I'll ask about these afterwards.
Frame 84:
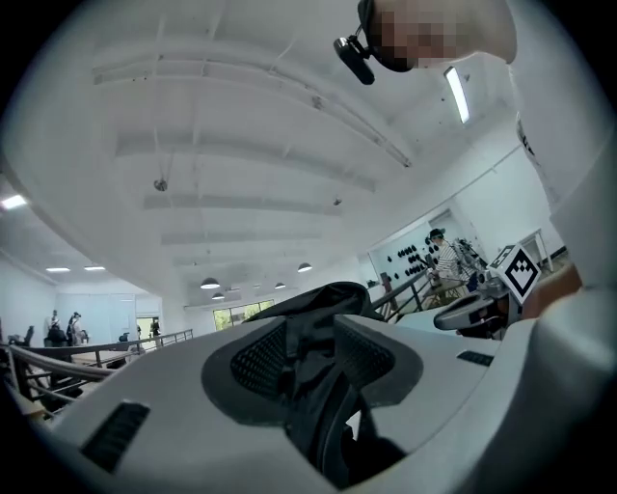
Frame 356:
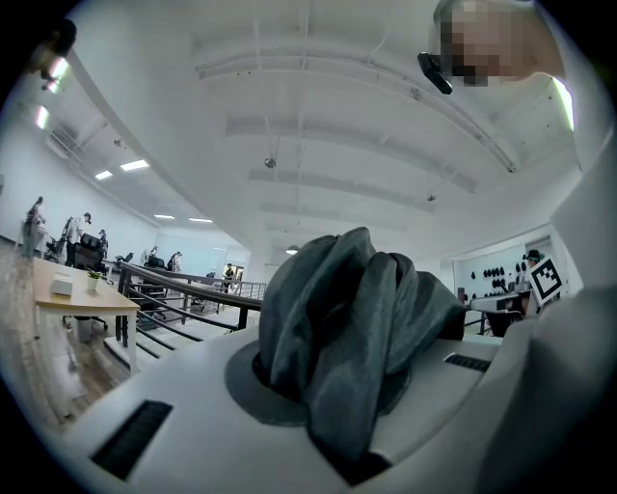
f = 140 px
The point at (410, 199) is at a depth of 363 cm.
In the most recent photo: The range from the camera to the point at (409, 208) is 390 cm.
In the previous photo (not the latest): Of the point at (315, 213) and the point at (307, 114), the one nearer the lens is the point at (307, 114).
